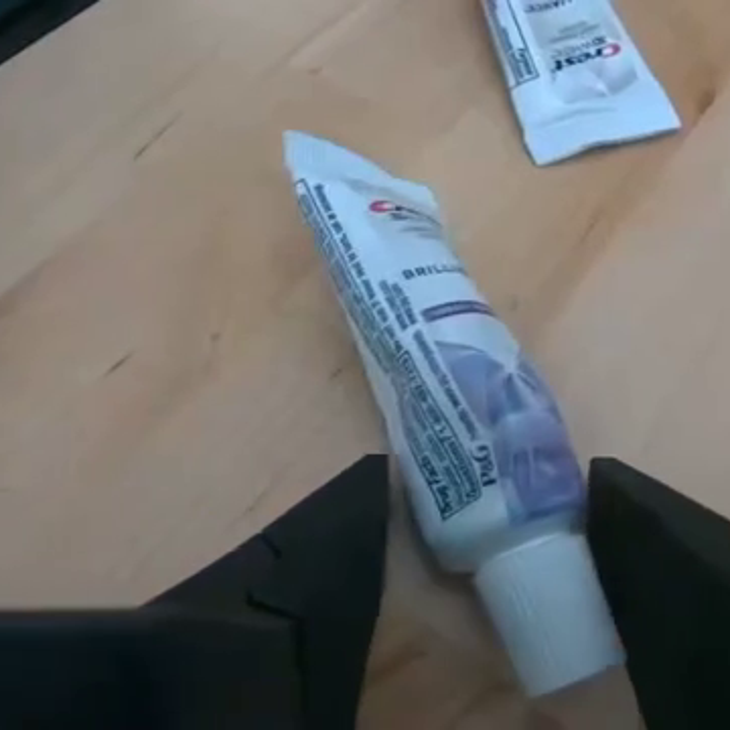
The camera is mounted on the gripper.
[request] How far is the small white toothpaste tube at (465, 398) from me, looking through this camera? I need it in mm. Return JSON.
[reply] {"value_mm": 96}
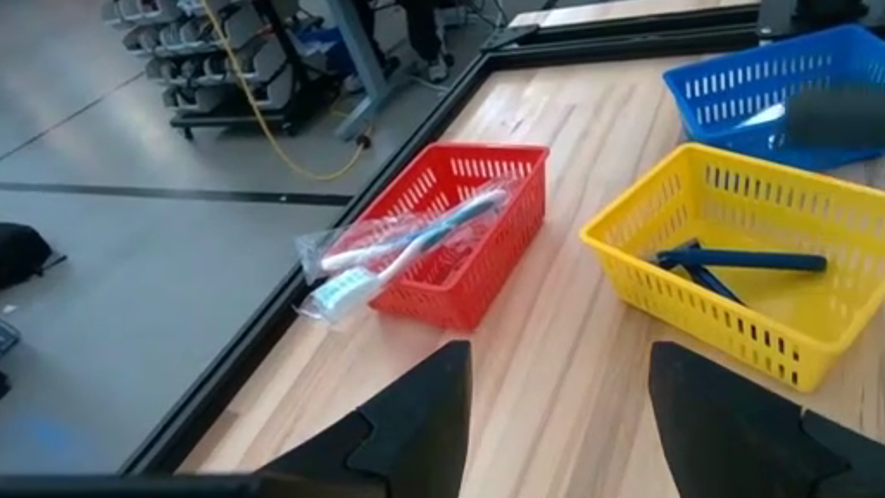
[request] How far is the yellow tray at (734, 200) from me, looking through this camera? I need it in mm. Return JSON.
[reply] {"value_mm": 361}
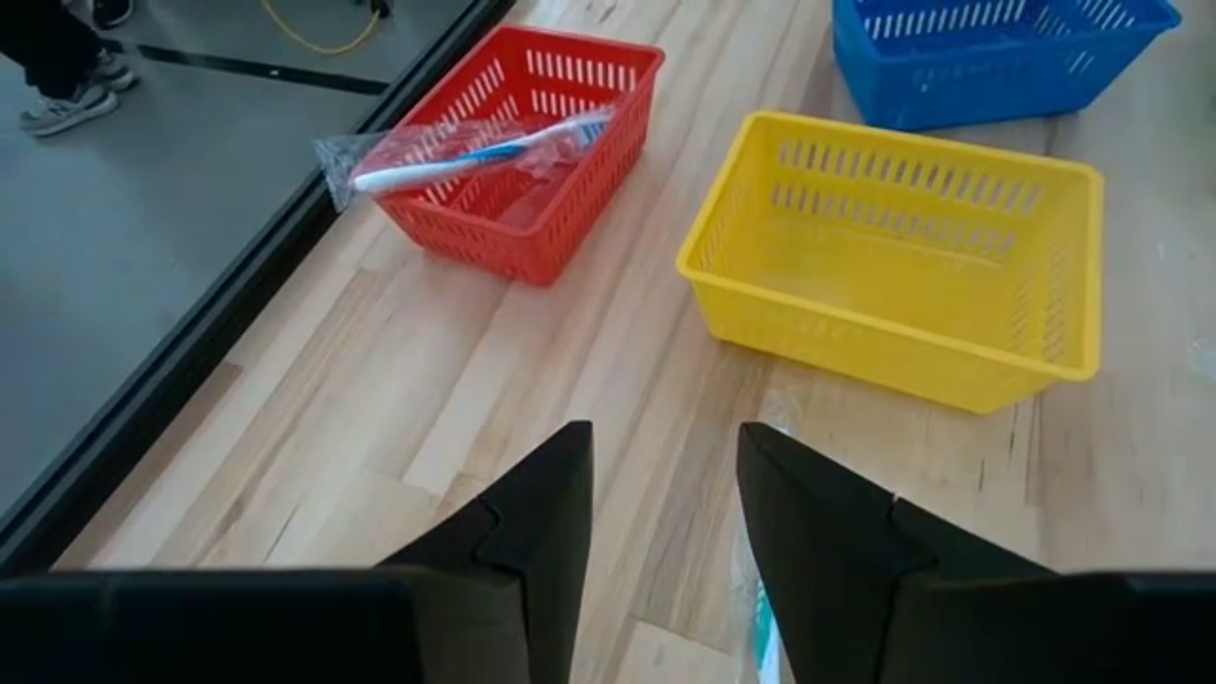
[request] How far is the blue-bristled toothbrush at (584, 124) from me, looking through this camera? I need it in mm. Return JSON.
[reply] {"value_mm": 349}
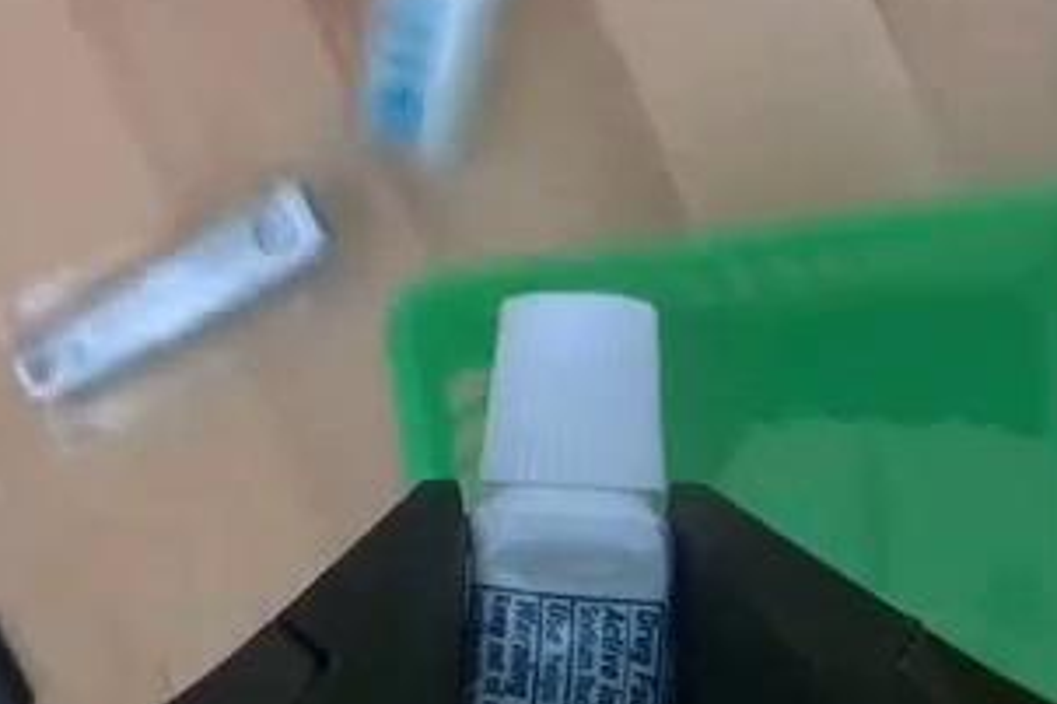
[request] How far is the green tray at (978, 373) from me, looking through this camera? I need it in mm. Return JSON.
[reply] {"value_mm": 194}
